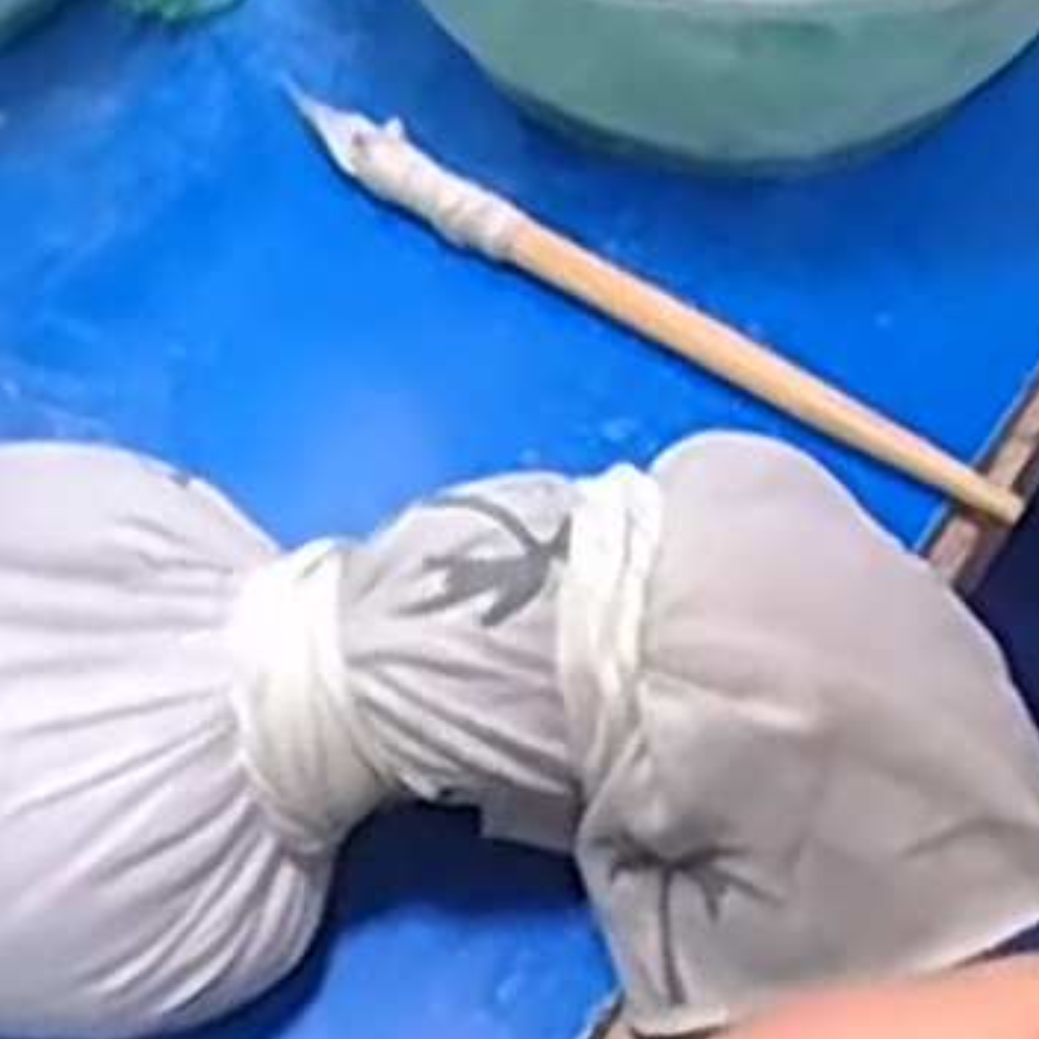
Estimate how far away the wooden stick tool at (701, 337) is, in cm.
31.7
